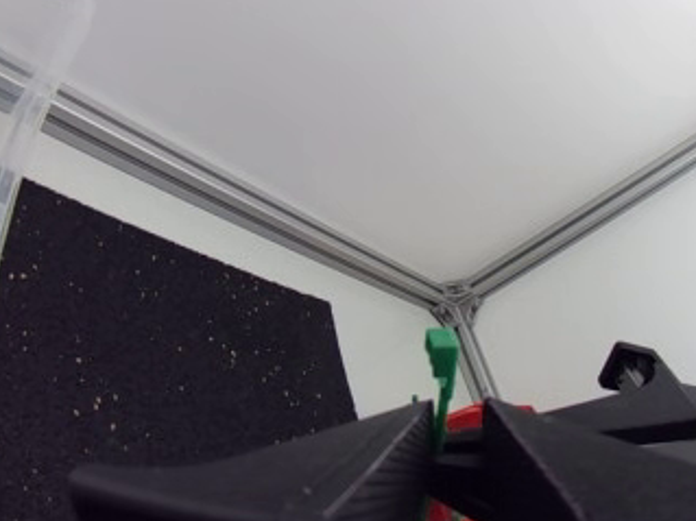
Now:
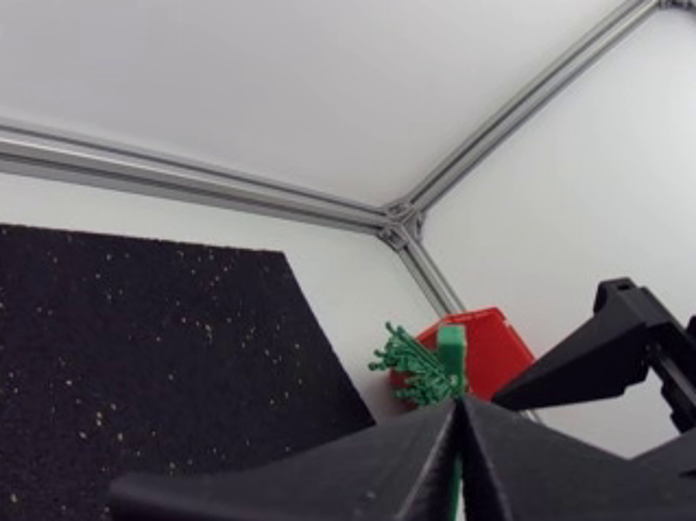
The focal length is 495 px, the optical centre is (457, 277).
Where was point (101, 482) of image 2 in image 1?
[79, 462]
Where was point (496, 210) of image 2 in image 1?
[553, 310]
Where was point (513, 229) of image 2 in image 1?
[566, 333]
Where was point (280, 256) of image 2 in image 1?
[326, 305]
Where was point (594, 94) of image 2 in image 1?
[672, 210]
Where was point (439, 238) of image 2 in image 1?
[492, 329]
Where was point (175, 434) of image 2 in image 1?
[168, 443]
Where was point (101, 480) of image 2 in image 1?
[80, 460]
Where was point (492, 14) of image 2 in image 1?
[583, 110]
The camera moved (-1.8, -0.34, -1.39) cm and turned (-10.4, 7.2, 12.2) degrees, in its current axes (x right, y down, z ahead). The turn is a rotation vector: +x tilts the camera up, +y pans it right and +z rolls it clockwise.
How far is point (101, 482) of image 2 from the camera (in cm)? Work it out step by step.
In image 1: (79, 462)
Lens distortion: too large to triangulate
Estimated depth ≈ 25.9 cm
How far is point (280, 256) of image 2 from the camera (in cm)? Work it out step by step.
In image 1: (326, 305)
Lens distortion: too large to triangulate
Estimated depth ≈ 62.1 cm
